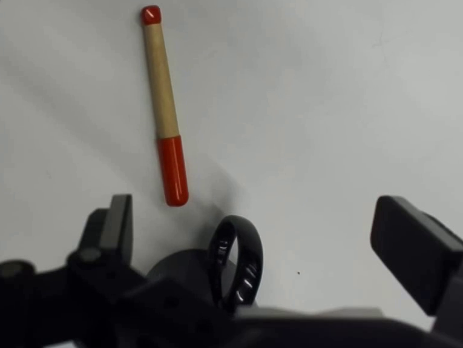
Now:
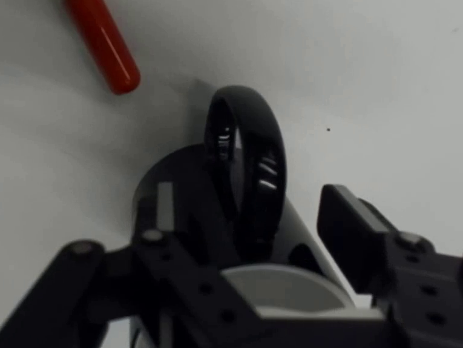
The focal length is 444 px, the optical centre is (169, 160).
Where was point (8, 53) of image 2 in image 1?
[107, 158]
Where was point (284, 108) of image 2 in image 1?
[276, 249]
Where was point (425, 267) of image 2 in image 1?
on the gripper
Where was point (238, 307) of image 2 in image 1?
on the gripper
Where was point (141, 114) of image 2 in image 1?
[178, 224]
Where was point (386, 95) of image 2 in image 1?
[346, 261]
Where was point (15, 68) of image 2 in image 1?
[107, 169]
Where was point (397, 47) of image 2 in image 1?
[359, 231]
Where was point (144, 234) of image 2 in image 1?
on the gripper
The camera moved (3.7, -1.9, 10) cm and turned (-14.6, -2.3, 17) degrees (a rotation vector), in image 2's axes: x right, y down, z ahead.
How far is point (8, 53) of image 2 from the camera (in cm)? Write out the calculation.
Match in image 1: (107, 158)
Lens distortion: small
Corrected for the turn = (107, 158) rotated by (14.6, 2.3, -17) degrees = (109, 61)
Parallax in x = 109 − 8 = 101 px
Pixels from centre = 109 − 169 = -60 px
Depth = (focal length × move right − pixels from centre × move ahead) ÷ parallax = (444 × 3.7 − (-60) × 10) ÷ 101 = (1642.8 − (-600)) ÷ 101 = 2242.8 ÷ 101 = 22.2 cm
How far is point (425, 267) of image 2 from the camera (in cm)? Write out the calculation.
Match in image 1: it moves with the camera, so can't triangulate
Estimated depth ≈ 10.8 cm
